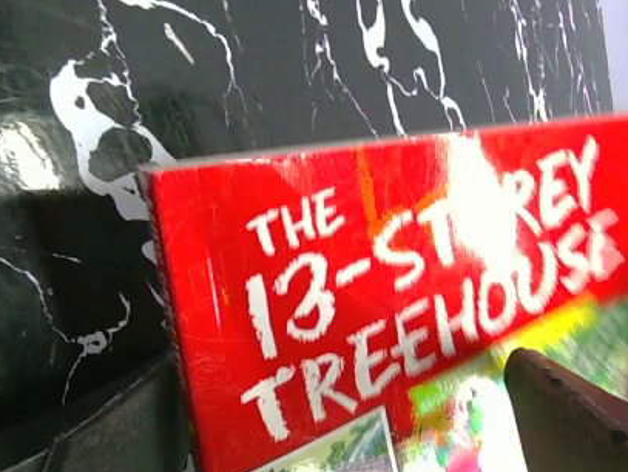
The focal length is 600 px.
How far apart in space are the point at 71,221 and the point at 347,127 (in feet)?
0.368

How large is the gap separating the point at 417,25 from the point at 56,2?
0.557 ft

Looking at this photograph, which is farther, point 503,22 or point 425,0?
point 503,22

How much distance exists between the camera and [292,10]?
19.8cm

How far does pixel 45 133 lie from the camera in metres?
0.130

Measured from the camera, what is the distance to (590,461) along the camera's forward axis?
0.308ft

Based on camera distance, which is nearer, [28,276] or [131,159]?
[28,276]

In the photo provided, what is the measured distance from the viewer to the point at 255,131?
180 mm

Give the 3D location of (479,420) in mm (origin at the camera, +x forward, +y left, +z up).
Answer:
(143, -41, -46)

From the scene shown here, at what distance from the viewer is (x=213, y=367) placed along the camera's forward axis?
108mm

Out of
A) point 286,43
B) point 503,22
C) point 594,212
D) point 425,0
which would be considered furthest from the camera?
point 503,22

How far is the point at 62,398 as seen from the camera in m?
0.127

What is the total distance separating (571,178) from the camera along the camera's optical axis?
15.4 centimetres

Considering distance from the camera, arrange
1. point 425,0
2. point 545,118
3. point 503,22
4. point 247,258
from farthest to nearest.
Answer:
1. point 545,118
2. point 503,22
3. point 425,0
4. point 247,258

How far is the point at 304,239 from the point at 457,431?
0.209 ft

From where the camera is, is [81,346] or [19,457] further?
[81,346]

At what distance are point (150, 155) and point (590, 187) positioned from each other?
114mm

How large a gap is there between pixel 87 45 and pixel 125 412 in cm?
8.2

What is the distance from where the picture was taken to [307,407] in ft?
0.391

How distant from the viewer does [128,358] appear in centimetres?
14.1

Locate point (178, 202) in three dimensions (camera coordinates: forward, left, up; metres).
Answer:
(0.103, 0.022, 0.005)

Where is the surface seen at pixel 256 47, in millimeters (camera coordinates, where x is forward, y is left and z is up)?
(183, 16, 55)

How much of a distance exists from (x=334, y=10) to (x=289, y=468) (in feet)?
0.523
